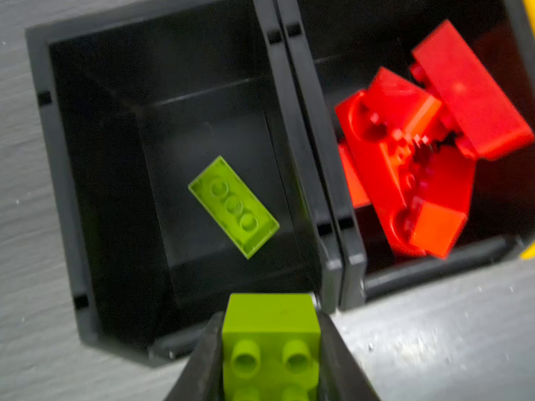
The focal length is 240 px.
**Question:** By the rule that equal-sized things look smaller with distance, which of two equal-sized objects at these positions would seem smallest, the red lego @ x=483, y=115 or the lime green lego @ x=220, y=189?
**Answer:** the lime green lego

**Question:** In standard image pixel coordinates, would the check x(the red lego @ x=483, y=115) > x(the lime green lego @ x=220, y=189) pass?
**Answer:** yes

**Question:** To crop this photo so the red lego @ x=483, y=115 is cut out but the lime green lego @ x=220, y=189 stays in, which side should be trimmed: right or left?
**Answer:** right

